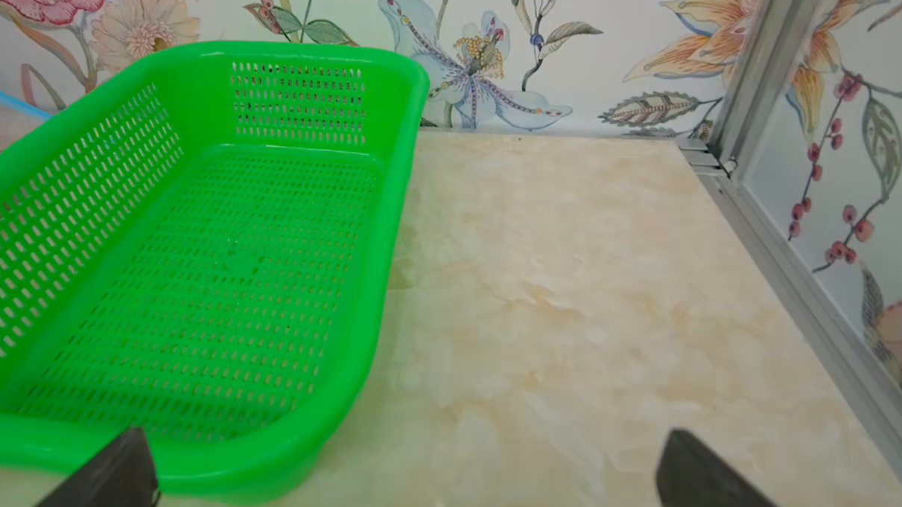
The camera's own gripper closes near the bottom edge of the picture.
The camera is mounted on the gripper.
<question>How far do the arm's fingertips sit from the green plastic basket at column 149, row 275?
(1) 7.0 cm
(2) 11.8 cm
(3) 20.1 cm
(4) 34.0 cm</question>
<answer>(4)</answer>
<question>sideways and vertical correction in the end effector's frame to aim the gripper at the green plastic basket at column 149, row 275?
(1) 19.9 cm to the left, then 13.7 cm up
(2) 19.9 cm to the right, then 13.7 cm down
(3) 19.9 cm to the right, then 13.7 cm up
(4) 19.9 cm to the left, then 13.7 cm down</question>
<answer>(4)</answer>
